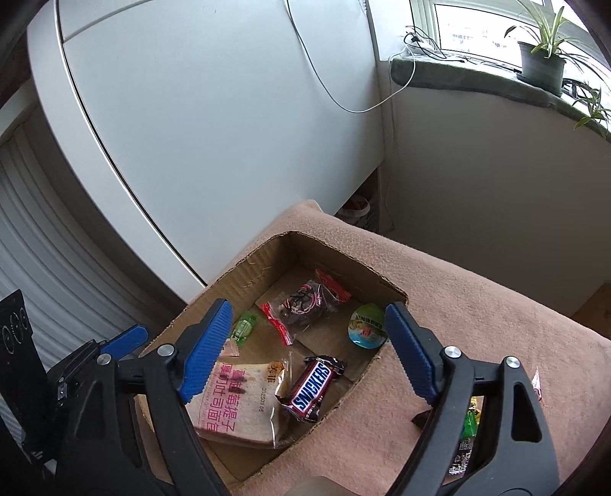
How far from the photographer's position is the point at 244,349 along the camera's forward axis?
241 mm

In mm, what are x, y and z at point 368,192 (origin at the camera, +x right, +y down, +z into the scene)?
(214, -169, 785)

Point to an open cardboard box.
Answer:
(264, 263)

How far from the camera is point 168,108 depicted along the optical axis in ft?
0.66

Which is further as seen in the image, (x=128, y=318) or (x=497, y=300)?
(x=128, y=318)

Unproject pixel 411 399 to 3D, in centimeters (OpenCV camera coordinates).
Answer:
(9.9, 15.1, 17.0)

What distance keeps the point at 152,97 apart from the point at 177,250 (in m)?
0.20

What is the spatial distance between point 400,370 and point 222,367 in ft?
0.57

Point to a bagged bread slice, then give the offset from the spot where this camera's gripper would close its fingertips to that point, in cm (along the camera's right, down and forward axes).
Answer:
(236,400), offset (-6.2, 10.3, 3.5)

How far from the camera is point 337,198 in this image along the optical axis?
0.55 meters

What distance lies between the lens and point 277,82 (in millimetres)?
300

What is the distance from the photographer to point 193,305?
0.23 m

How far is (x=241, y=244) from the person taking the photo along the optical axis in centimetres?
36.8

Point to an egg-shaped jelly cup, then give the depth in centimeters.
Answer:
[366,326], 20.9 centimeters

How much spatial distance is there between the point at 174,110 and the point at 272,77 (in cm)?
16.0

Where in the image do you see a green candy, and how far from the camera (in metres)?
[244,328], 0.256 metres

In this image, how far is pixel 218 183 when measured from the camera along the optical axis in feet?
0.97

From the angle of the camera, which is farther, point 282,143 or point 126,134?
point 282,143

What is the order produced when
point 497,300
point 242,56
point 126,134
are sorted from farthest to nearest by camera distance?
1. point 242,56
2. point 497,300
3. point 126,134

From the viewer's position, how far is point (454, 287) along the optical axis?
0.24 meters

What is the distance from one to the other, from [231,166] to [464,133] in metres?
0.55
